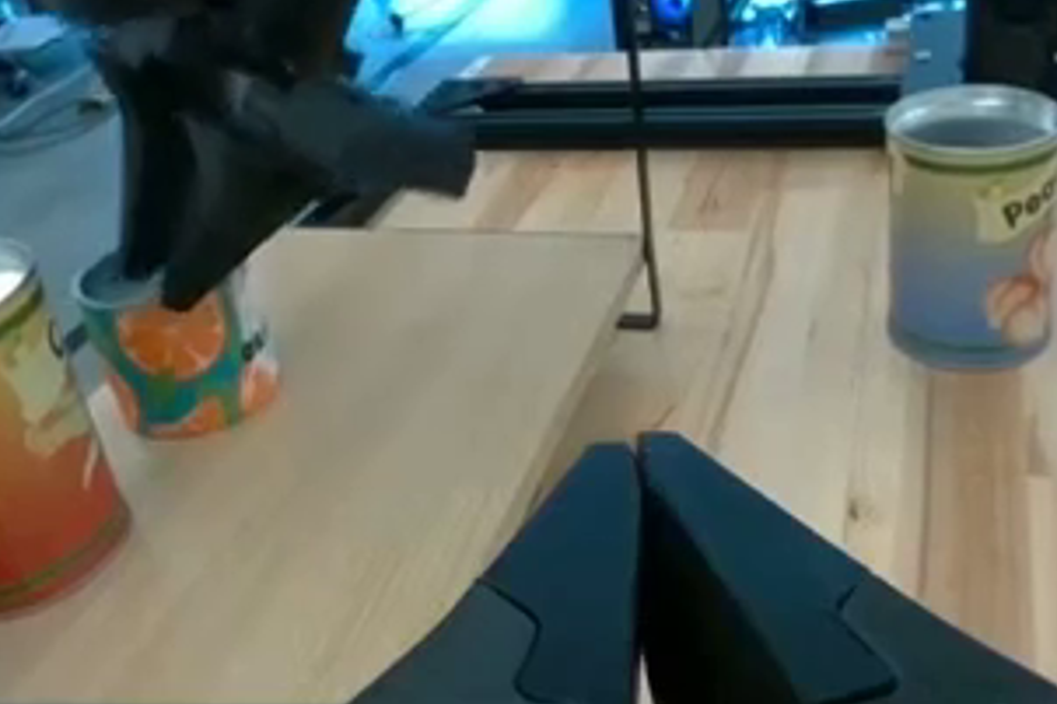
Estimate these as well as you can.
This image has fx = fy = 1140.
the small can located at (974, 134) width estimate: 61 mm
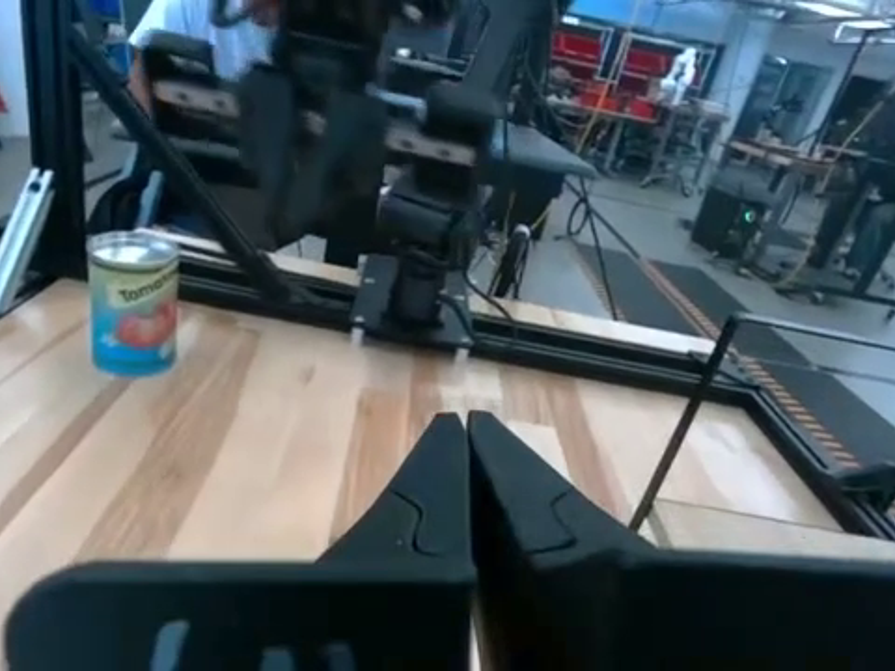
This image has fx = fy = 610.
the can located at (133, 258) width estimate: 62 mm
